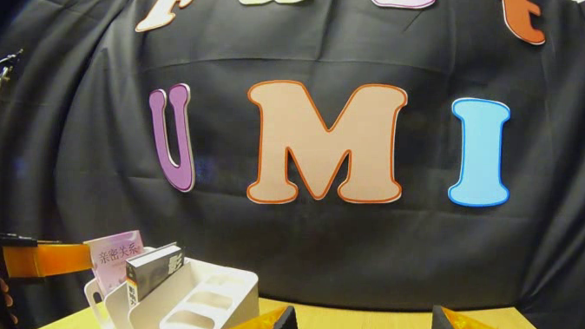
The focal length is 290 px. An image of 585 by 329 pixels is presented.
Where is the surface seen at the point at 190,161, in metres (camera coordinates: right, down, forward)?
(-0.271, -0.013, 0.696)

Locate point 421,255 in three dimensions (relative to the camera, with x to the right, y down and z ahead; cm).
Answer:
(29.0, 24.0, 55.6)

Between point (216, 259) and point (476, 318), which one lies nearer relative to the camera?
point (476, 318)

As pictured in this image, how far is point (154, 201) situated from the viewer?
72.7 centimetres

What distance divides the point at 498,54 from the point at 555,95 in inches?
8.24

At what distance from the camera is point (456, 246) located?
1.752ft

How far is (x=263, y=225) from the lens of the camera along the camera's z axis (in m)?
0.652

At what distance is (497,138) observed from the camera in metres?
0.523

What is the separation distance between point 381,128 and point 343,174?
141mm

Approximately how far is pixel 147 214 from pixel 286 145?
18.75 inches

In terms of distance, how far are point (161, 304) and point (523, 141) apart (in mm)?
903

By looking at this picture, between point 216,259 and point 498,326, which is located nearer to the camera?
point 498,326

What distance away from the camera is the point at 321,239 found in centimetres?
61.8

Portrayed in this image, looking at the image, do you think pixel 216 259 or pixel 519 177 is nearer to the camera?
pixel 519 177

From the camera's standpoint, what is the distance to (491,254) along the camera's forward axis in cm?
50.6

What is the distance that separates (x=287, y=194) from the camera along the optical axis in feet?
2.056

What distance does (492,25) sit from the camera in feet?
1.725

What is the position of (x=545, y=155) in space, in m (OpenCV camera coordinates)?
(0.620, -0.047, 0.480)

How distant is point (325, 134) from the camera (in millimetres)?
600

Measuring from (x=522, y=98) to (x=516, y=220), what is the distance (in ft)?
1.200

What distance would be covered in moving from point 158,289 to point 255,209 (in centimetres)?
31.6
